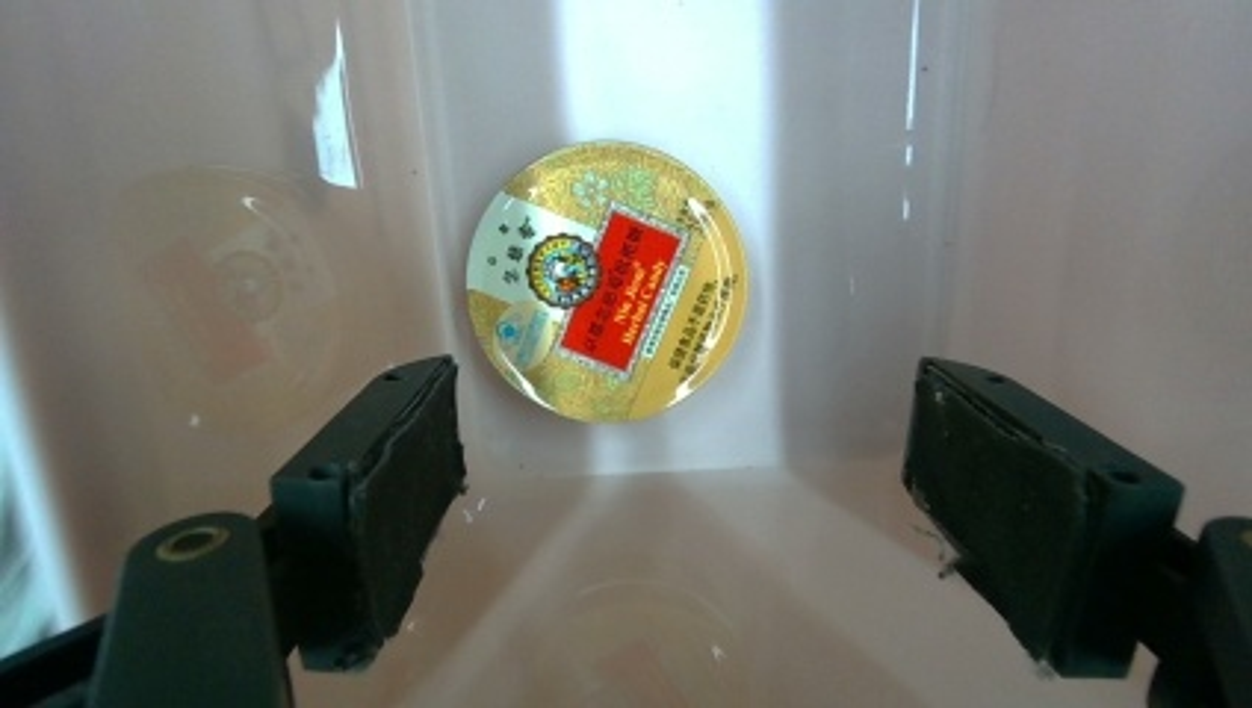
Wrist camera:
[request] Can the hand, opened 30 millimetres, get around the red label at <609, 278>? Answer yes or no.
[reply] Yes
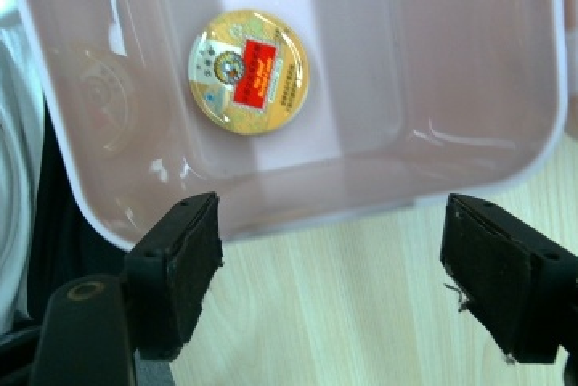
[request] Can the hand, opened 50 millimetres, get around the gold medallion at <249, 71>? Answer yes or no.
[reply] No
